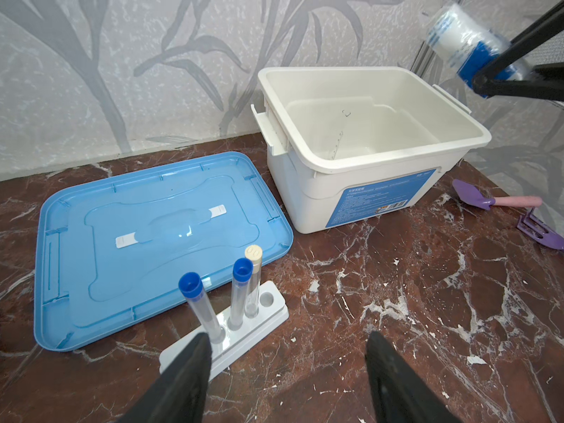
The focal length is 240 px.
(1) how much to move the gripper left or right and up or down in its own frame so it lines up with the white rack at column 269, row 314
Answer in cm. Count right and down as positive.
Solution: (-2.1, 14.3)
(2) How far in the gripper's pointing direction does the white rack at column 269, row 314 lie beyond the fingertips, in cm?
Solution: 14.0
